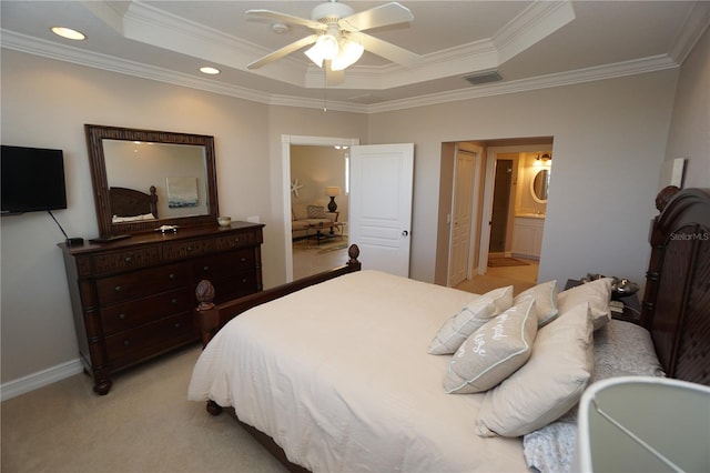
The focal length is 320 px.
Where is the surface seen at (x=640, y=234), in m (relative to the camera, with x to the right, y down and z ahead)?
(2.54, -0.01, 2.88)

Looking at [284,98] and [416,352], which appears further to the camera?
[284,98]

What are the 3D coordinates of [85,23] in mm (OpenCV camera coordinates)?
(-1742, -1376, 2094)

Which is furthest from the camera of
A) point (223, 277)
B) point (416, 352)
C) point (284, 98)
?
point (284, 98)

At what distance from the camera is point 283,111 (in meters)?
3.96

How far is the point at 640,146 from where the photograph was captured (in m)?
2.81

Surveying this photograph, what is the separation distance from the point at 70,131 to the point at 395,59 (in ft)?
8.26

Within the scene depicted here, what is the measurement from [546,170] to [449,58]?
4.68 metres

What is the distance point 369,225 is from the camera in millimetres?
4434

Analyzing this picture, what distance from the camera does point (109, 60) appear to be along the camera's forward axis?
2.62 metres

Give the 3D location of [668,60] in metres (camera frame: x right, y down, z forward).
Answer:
(2.51, -1.41, 2.59)

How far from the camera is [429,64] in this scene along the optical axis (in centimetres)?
325

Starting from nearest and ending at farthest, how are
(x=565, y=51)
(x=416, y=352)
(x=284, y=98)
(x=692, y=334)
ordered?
(x=692, y=334) < (x=416, y=352) < (x=565, y=51) < (x=284, y=98)

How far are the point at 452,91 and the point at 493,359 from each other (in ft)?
11.0

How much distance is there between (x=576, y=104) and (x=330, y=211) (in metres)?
6.99

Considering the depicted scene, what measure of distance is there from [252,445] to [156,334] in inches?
53.3

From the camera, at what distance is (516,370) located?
1.21 meters

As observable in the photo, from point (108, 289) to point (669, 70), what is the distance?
15.5 feet

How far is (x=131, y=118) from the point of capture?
2809 millimetres

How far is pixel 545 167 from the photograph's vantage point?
6.66 m

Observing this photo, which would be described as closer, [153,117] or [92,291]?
[92,291]

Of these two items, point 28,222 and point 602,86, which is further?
point 602,86

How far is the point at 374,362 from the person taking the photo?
1.49m
